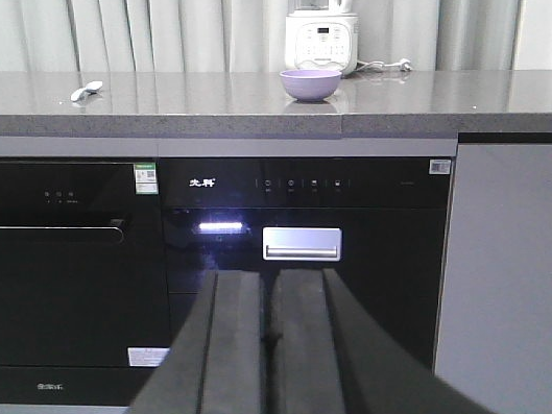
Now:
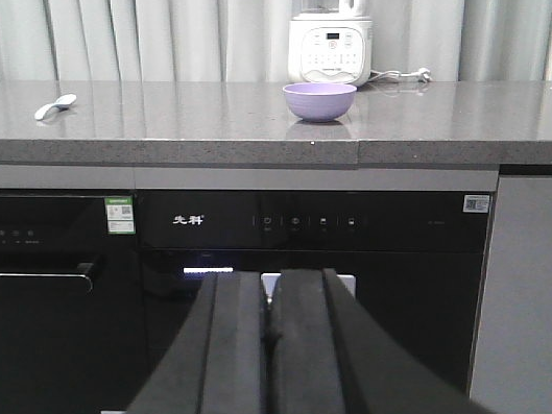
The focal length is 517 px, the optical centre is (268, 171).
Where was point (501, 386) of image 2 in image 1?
[465, 323]
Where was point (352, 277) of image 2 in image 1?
[338, 230]
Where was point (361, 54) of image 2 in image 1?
[348, 46]
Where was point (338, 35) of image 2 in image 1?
[328, 30]
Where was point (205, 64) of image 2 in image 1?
[211, 56]
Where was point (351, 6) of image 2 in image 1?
[339, 4]
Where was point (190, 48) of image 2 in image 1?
[198, 43]
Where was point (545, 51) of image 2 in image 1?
[511, 44]
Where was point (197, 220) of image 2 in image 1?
[209, 183]
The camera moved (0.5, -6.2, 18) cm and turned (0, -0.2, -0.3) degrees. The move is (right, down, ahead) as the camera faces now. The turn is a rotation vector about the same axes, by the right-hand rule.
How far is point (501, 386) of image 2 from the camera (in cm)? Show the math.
In image 1: (465, 323)
Lens distortion: small
Corrected for the turn = (465, 323) rotated by (0, 0.2, 0.3) degrees = (466, 324)
Shift in y = 324 − 386 = -62 px
Pixels from centre = 324 − 171 = 153 px
Depth = (focal length × move down − pixels from centre × move ahead) / shift = (517 × (-6.2) − 153 × 18) / (-62) = (-3205.4 − 2754) / (-62) = -5959.4 / (-62) = 96.1 cm
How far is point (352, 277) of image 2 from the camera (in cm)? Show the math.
In image 1: (338, 230)
Lens distortion: small
Corrected for the turn = (338, 230) rotated by (0, 0.2, 0.3) degrees = (340, 230)
Shift in y = 230 − 277 = -47 px
Pixels from centre = 230 − 171 = 59 px
Depth = (focal length × move down − pixels from centre × move ahead) / shift = (517 × (-6.2) − 59 × 18) / (-47) = (-3205.4 − 1062) / (-47) = -4267.4 / (-47) = 90.8 cm
